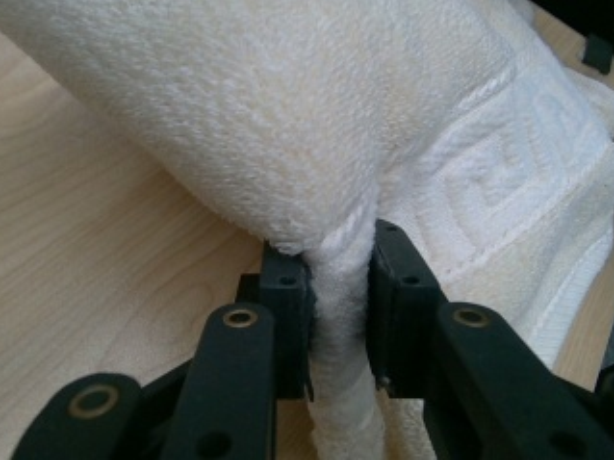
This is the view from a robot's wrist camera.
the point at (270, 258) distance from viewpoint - 3.3 inches
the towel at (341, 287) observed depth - 3.4 inches
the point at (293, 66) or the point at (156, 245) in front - the point at (293, 66)
